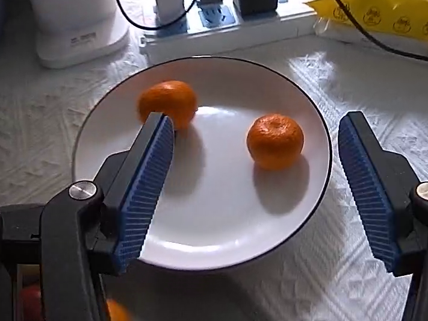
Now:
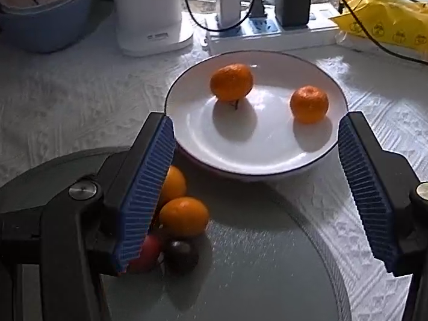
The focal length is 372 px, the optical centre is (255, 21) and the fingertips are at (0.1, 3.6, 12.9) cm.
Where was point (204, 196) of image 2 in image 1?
[135, 283]
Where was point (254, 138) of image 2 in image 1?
[200, 193]
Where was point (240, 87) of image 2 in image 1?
[176, 120]
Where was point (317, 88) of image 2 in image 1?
[286, 118]
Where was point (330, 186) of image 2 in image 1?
[307, 265]
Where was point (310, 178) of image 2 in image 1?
[279, 257]
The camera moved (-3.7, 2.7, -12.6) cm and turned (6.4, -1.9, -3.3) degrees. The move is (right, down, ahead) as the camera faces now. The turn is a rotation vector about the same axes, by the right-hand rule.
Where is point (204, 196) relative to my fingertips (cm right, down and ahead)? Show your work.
Same point in image 1: (135, 283)
Lens distortion: too large to triangulate
Depth by eye ≈ 28.6 cm
Right of the camera ≈ -4.2 cm
Down from the camera ≈ 14.7 cm
From the fingertips = (right, down, depth) - fingertips = (-4.2, 14.7, 28.6) - (0.1, 3.6, 12.9) = (-4.3, 11.1, 15.7) cm
If I closed now, would that point be between the fingertips? no
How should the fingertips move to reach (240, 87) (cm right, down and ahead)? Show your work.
Same point in image 1: (176, 120)
Lens distortion: small
With the camera's turn undone = (176, 120) rotated by (-6.4, 1.9, 3.3) degrees = (179, 161)
Disparity in y = 161 - 87 = 74 px
Pixels from centre = 161 - 21 = 140 px
Depth = (focal length · move down - pixels from centre · move ahead) / disparity = (372 · 2.7 - 140 · (-12.6)) / 74 = (1004.4 - (-1764)) / 74 = 2768.4 / 74 = 37.4 cm
Right of the camera = (x - centre x) · depth / focal length = (240 - 255) · 37.4 / 372 = -1.5 cm
Down from the camera = (y - centre y) · depth / focal length = (87 - 21) · 37.4 / 372 = 6.6 cm
From the fingertips = (right, down, depth) - fingertips = (-1.5, 6.6, 37.4) - (0.1, 3.6, 12.9) = (-1.6, 3.0, 24.5) cm
If I closed now, would that point be between the fingertips? no
